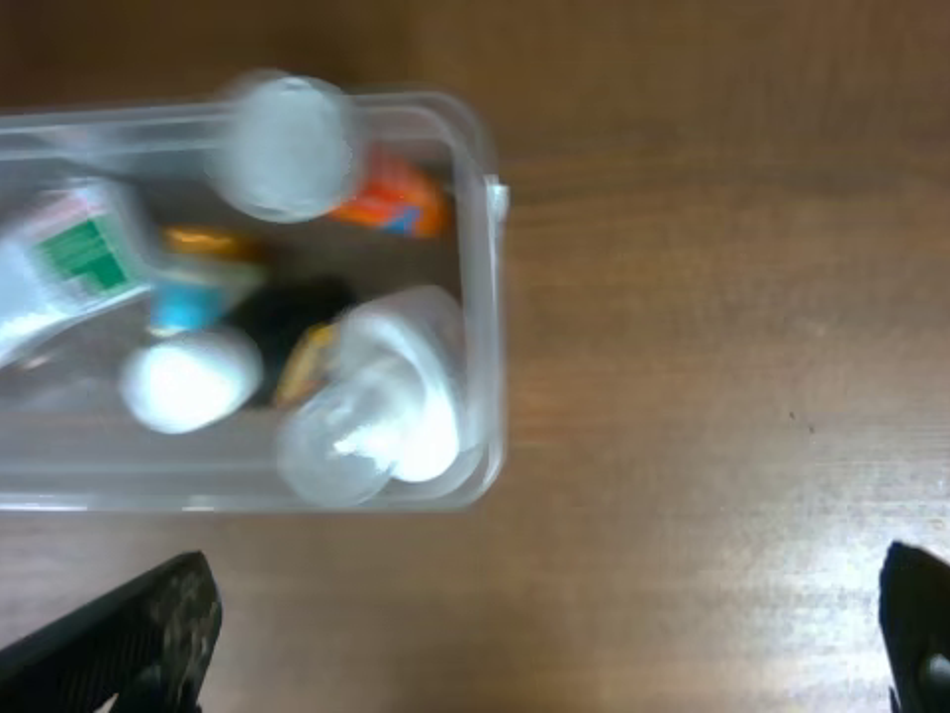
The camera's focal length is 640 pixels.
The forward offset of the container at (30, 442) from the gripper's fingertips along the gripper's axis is 21 cm.
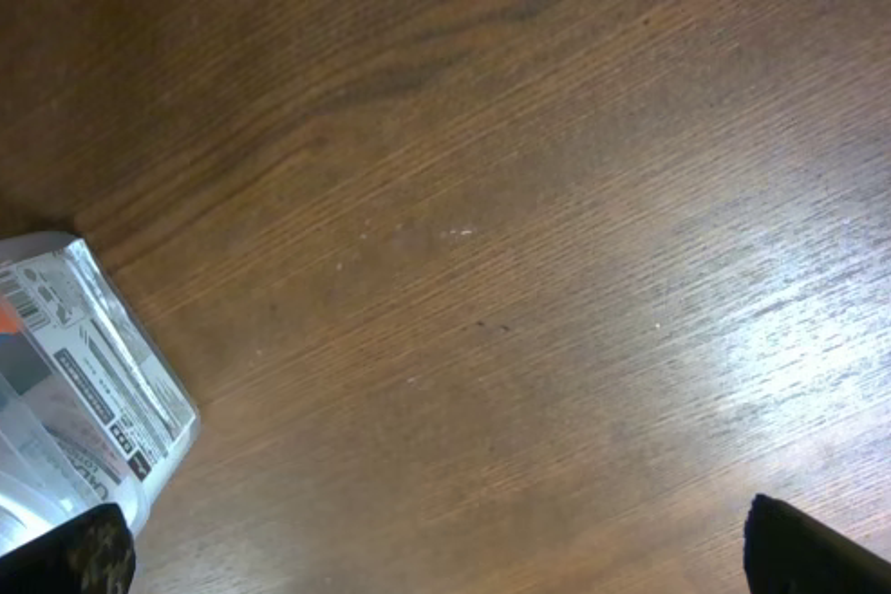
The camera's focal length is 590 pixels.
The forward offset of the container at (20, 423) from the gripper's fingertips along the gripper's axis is 7 cm.
